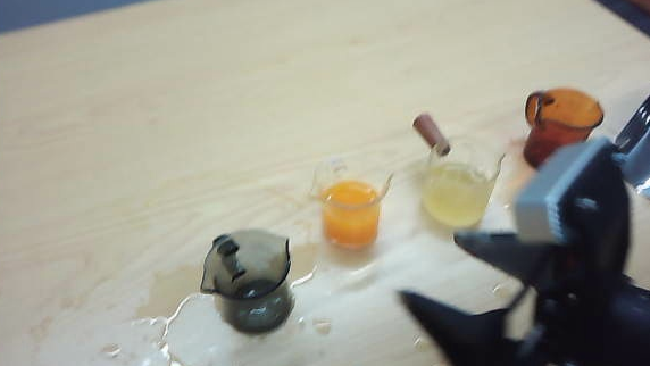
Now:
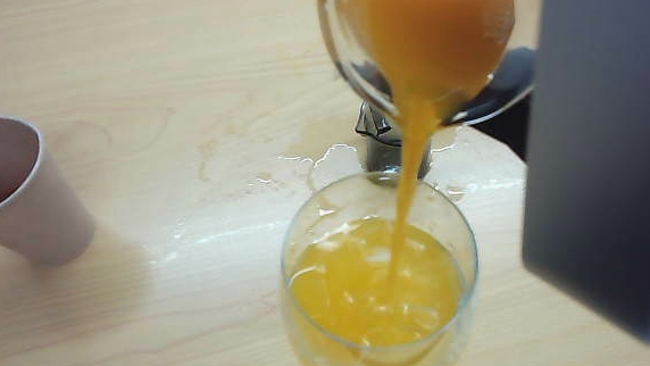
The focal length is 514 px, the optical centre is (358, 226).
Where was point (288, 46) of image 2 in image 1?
[127, 198]
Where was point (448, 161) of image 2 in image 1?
[310, 293]
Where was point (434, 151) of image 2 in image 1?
[294, 285]
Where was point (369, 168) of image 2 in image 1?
[229, 317]
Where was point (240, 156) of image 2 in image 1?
[80, 331]
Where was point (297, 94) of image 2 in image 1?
[141, 249]
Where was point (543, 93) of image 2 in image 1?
moved
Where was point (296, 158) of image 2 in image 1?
[146, 321]
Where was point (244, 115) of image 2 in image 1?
[83, 282]
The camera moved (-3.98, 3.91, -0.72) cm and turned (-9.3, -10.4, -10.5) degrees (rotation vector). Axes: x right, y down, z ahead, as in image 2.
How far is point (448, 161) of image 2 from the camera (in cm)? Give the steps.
In image 1: (310, 293)
Lens distortion: small
Without the rotation = (310, 293) rotated by (9.3, 10.4, 10.5) degrees = (400, 208)
Parallax in x = 400 − 448 = -48 px
Pixels from centre = 400 − 358 = 42 px
Depth = (focal length × move right − pixels from centre × move ahead) ÷ parallax = (514 × (-3.98) − 42 × (-0.72)) ÷ (-48) = (-2045.72 − (-30.24)) ÷ (-48) = -2015.48 ÷ (-48) = 42.0 cm
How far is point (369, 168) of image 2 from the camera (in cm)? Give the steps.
In image 1: (229, 317)
Lens distortion: small
Without the rotation = (229, 317) rotated by (9.3, 10.4, 10.5) degrees = (319, 216)
Parallax in x = 319 − 369 = -50 px
Pixels from centre = 319 − 358 = -39 px
Depth = (focal length × move right − pixels from centre × move ahead) ÷ parallax = (514 × (-3.98) − (-39) × (-0.72)) ÷ (-50) = (-2045.72 − 28.08) ÷ (-50) = -2073.8 ÷ (-50) = 41.5 cm
